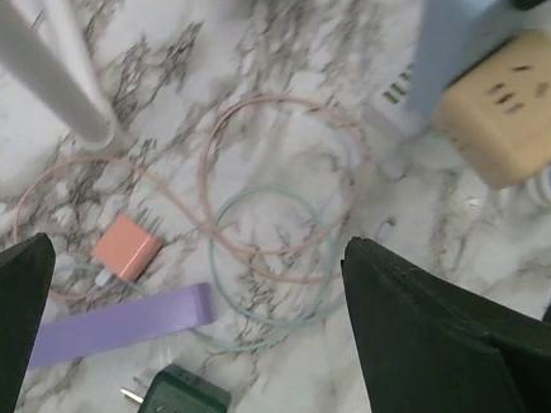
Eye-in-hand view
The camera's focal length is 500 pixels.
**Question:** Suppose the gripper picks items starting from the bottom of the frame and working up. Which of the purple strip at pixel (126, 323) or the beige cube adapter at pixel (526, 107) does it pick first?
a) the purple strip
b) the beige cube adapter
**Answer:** a

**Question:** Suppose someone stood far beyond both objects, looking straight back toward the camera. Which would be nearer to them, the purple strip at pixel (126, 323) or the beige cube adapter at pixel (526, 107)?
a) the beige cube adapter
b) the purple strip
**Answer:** b

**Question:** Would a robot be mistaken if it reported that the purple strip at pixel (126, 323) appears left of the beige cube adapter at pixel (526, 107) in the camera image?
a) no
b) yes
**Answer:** a

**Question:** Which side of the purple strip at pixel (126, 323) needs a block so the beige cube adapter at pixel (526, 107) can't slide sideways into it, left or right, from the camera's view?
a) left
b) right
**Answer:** b

